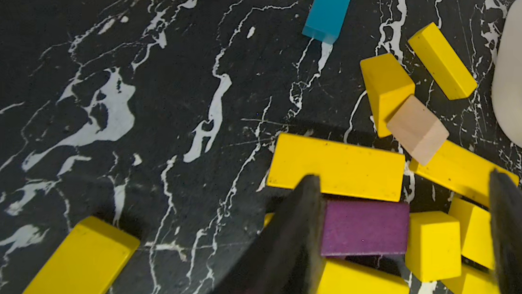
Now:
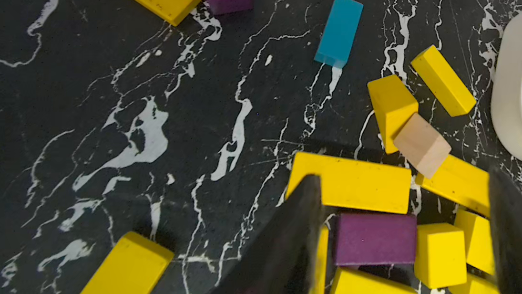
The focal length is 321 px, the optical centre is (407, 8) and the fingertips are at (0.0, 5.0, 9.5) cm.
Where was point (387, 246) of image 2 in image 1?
[377, 235]
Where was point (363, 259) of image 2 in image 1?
[351, 249]
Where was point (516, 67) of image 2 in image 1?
[521, 50]
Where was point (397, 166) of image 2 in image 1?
[390, 151]
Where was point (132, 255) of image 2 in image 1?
[89, 244]
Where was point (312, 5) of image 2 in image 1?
out of view
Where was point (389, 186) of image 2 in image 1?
[381, 172]
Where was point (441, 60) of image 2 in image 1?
[441, 39]
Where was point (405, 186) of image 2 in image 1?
[398, 172]
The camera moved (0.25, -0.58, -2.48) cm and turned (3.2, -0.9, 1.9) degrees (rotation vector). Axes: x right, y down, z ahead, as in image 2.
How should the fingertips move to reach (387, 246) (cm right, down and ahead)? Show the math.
In image 1: (377, 235)
Lens distortion: small, but non-square pixels can throw off triangulation
Depth ≈ 22.8 cm
Right of the camera ≈ -1.4 cm
Down from the camera ≈ 15.8 cm
From the fingertips = (right, down, depth) - fingertips = (-1.4, 15.8, 22.8) - (0.0, 5.0, 9.5) = (-1.4, 10.8, 13.3) cm
Would the fingertips close on that exact spot? no
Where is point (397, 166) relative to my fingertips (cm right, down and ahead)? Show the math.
In image 1: (390, 151)
Lens distortion: small
Without the rotation = (390, 151) rotated by (-3.2, 0.9, -1.9) degrees = (400, 173)
Disparity in y = 173 - 166 = 7 px, too small to triangulate
Depth ≈ 25.0 cm
Right of the camera ≈ -0.7 cm
Down from the camera ≈ 11.5 cm
From the fingertips = (right, down, depth) - fingertips = (-0.7, 11.5, 25.0) - (0.0, 5.0, 9.5) = (-0.7, 6.5, 15.5) cm
Would the fingertips close on that exact spot? no
